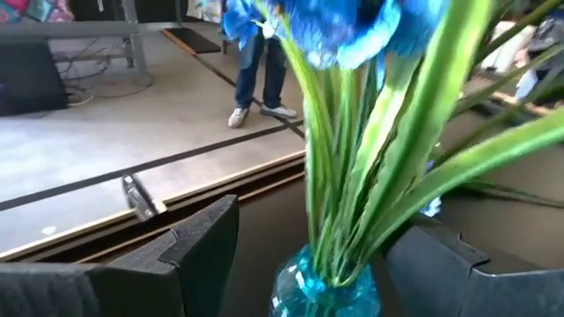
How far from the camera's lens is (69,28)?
93.09 inches

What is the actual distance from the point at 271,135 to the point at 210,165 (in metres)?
0.590

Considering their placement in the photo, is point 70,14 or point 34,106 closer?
point 34,106

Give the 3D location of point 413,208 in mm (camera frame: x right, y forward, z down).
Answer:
(36, 79, 13)

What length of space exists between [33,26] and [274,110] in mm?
2072

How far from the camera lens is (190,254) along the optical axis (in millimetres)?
62

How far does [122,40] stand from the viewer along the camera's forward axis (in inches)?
114.07

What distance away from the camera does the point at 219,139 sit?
2.107 metres

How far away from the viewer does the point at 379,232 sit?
0.087 m

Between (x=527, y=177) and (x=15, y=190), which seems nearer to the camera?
(x=527, y=177)

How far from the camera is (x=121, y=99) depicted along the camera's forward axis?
247.4 cm

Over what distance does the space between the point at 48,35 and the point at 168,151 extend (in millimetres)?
1452

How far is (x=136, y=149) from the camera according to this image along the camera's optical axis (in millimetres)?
1897

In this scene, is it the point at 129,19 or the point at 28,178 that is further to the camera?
the point at 129,19

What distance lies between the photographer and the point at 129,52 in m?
2.956

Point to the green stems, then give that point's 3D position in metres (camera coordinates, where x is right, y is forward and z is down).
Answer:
[390,180], at (0.029, 0.078, 0.005)

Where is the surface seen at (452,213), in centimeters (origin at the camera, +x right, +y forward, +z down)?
(21.8, 36.7, 6.8)

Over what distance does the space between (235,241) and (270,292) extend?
0.188 m
